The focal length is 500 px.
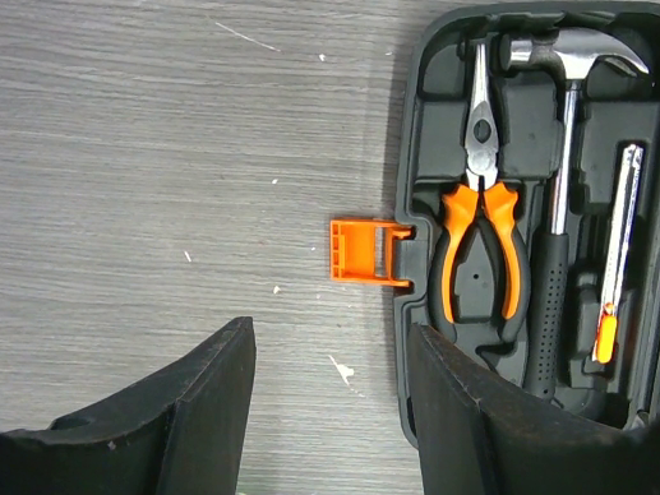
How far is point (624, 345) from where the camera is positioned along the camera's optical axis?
0.29 m

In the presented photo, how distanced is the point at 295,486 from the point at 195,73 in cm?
27.2

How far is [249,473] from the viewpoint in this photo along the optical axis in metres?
0.34

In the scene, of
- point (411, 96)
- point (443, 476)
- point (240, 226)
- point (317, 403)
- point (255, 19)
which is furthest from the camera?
point (317, 403)

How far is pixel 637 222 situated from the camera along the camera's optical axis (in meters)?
0.27

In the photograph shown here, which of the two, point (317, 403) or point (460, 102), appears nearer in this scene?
point (460, 102)

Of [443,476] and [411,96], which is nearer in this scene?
[443,476]

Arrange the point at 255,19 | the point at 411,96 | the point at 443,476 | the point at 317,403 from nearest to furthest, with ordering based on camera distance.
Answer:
the point at 443,476 < the point at 411,96 < the point at 255,19 < the point at 317,403

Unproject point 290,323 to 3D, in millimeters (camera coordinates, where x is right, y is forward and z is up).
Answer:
(-25, 313, -48)

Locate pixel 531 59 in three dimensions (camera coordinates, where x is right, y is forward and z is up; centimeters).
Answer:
(10.3, 25.7, 9.6)

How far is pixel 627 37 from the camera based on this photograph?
256mm

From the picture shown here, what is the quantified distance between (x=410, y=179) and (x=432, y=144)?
0.02 meters

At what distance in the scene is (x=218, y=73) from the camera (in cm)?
28.1

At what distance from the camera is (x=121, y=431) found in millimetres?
63

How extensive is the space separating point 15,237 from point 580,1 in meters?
0.33

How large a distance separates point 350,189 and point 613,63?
152mm

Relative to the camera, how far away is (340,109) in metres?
0.29

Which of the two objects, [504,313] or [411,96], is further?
[504,313]

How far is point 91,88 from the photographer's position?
0.926 ft

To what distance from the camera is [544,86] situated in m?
0.26

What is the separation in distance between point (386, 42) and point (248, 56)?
0.248 ft

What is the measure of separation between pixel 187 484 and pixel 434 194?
21.9cm

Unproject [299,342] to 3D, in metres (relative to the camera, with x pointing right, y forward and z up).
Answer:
(-0.019, 0.316, -0.060)
